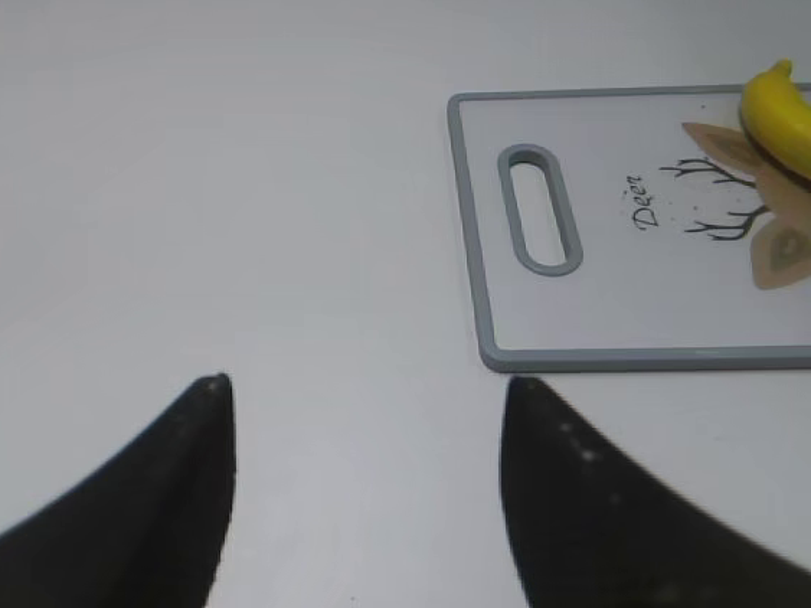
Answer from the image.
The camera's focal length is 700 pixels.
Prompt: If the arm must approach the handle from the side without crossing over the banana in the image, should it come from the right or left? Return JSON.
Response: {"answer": "left"}

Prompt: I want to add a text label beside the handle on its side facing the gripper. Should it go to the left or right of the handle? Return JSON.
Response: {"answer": "left"}

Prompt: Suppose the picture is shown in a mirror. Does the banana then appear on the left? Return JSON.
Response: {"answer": "yes"}

